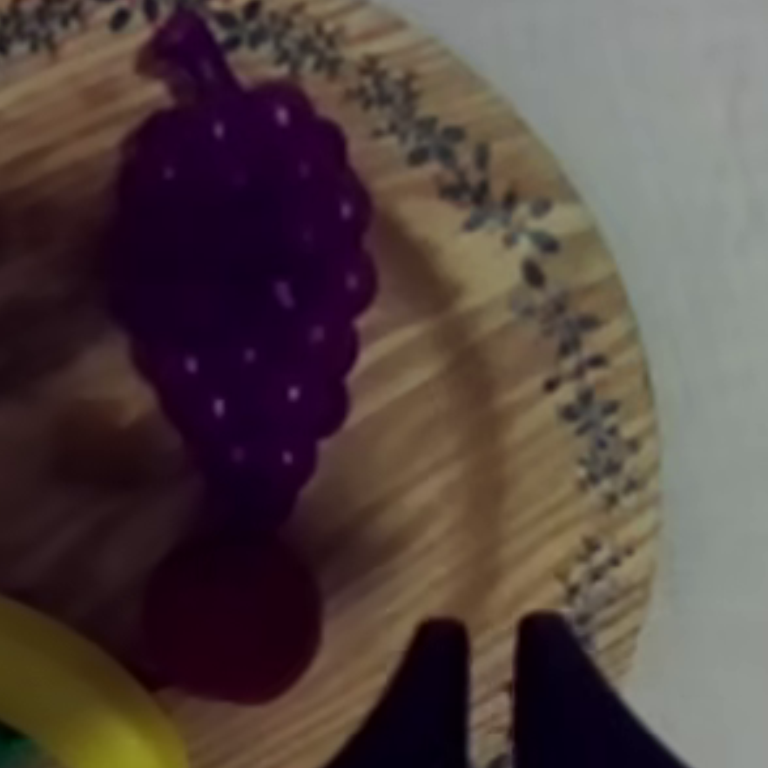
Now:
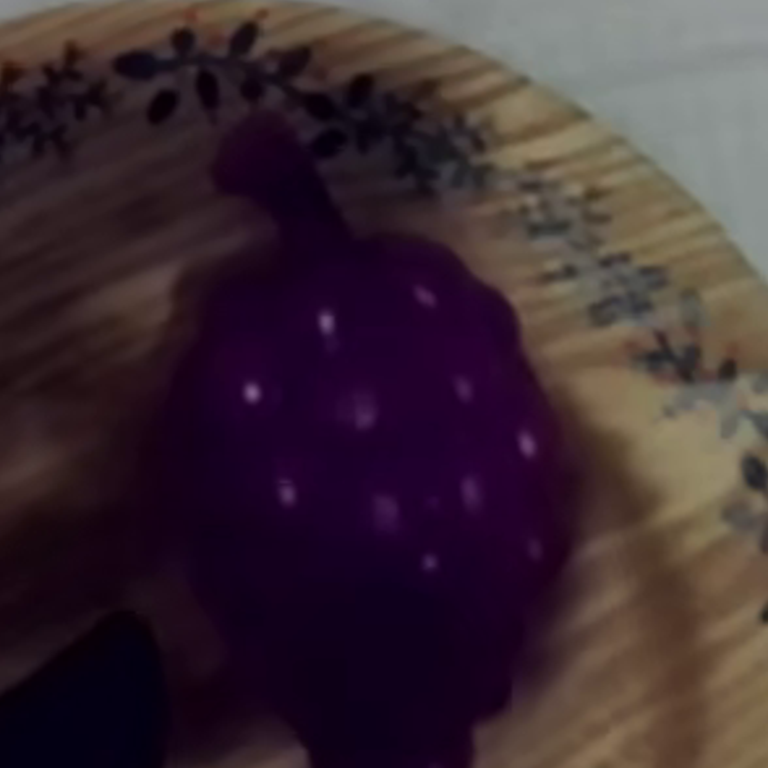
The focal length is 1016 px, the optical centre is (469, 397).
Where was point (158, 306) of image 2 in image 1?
[111, 155]
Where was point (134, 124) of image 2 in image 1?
[100, 31]
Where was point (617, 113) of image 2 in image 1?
[434, 25]
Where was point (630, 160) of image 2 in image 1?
[437, 54]
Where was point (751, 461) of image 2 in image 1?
[530, 266]
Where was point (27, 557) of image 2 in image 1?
[7, 331]
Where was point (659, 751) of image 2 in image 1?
[472, 496]
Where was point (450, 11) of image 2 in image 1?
out of view
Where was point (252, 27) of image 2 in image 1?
out of view
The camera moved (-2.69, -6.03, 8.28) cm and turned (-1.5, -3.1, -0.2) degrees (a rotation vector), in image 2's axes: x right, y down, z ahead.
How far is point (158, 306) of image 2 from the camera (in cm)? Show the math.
Match in image 1: (111, 155)
Lens distortion: too large to triangulate
Depth by eye ≈ 19.6 cm
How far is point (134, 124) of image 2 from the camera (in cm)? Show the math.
Match in image 1: (100, 31)
Lens distortion: too large to triangulate
Depth by eye ≈ 19.0 cm
